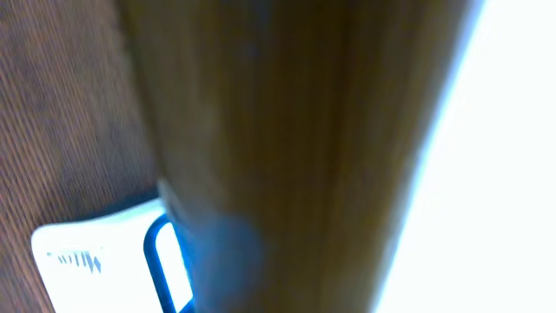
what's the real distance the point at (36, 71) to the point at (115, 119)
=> 0.051 m
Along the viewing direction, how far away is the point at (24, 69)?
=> 0.157 m
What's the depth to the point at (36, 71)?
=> 0.162 m
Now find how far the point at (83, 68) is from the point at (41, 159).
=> 0.065 m
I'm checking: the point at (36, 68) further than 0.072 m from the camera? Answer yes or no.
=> yes
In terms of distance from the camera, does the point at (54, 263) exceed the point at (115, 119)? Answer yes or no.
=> no
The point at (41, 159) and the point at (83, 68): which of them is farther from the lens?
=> the point at (83, 68)
